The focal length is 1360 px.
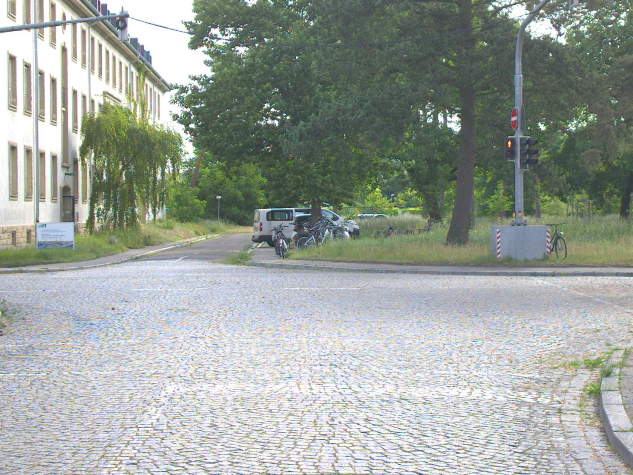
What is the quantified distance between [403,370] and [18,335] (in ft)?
21.2

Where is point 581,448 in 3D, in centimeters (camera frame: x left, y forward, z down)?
(-179, 915, 142)

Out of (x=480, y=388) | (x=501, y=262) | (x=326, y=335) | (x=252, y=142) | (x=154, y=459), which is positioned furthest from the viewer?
(x=252, y=142)

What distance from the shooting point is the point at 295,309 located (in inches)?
810

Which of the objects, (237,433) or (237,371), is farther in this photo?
(237,371)

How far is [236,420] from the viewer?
9.77 m

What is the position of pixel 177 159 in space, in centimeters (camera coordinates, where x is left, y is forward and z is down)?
(678, 6621, -379)

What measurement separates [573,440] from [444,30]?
3436cm

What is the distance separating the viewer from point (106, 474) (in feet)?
25.8

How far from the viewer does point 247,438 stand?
9.16 m

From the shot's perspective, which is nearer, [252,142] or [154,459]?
[154,459]

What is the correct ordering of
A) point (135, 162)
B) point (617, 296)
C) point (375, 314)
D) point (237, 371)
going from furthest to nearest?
point (135, 162)
point (617, 296)
point (375, 314)
point (237, 371)

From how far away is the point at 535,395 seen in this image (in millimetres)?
11759

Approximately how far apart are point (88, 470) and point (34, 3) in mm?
49060

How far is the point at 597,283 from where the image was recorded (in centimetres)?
2820

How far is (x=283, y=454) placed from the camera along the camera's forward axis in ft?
28.0

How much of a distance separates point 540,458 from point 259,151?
47948 mm

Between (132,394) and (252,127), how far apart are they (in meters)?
45.8

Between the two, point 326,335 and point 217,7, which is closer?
point 326,335

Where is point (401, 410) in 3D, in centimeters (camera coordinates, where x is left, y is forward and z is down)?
(-66, 1054, 134)

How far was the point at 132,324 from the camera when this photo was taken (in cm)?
1856

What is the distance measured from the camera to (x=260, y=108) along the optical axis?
54903 mm

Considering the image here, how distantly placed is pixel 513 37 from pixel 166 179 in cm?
3180
